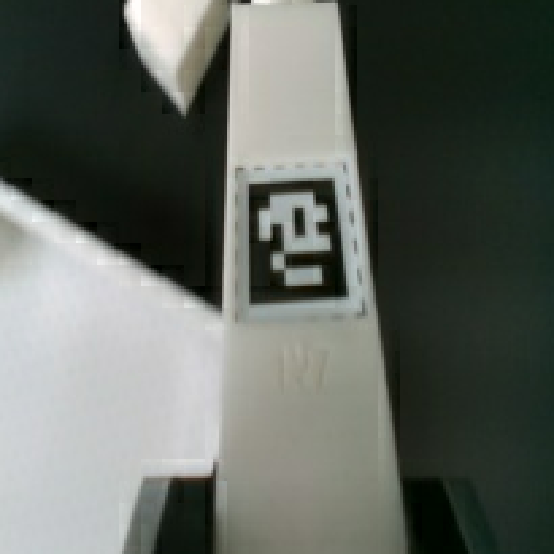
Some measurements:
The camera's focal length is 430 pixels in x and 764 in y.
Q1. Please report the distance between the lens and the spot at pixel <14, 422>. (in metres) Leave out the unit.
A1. 0.212

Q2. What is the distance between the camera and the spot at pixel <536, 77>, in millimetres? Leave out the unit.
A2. 242

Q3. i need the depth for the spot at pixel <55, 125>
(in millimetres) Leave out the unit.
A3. 227

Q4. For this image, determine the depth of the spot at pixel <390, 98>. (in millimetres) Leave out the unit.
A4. 237

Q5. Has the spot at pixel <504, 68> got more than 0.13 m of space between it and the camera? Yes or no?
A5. yes

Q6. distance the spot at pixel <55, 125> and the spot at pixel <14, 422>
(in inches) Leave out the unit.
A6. 3.5

